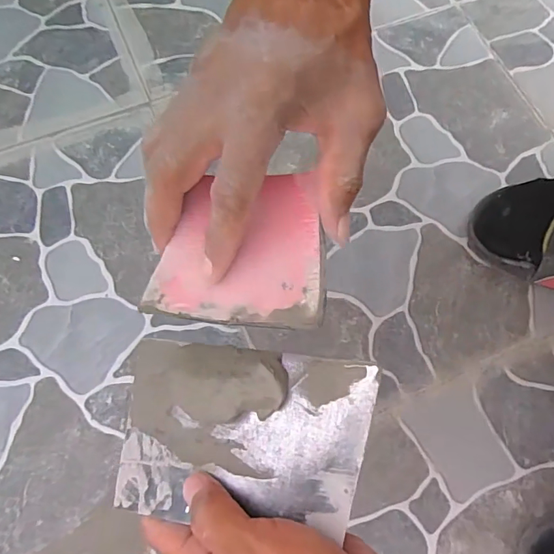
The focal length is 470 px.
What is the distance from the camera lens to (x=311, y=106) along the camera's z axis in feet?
0.692

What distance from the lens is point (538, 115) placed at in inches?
20.94

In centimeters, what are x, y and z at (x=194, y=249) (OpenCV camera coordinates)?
(-4.5, -1.5, 25.6)

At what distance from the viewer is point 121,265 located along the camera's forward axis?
1.502 ft

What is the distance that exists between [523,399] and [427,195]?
0.220 m

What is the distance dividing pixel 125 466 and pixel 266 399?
0.088m

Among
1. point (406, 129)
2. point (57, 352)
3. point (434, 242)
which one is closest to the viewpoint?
point (57, 352)

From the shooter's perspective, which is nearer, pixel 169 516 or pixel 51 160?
pixel 169 516

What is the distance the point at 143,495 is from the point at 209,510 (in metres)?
0.055

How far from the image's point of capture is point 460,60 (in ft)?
1.833

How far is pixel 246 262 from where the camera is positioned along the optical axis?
0.251 metres

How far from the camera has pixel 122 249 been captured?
0.464 meters

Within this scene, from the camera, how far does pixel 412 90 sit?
54.1 cm

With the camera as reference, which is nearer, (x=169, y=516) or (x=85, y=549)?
(x=169, y=516)

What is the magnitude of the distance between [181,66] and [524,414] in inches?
20.06

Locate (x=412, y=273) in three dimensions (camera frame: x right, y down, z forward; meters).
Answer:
(0.134, -0.004, 0.465)

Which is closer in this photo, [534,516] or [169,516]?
[169,516]

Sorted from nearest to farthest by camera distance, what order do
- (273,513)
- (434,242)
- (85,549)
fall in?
(273,513), (85,549), (434,242)

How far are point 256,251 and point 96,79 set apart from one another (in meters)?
0.399

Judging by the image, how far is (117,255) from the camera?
461 mm

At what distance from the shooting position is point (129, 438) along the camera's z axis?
26.5 centimetres

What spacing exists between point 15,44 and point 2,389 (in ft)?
1.267

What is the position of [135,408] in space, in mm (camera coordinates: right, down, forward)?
(-81, 76, 270)
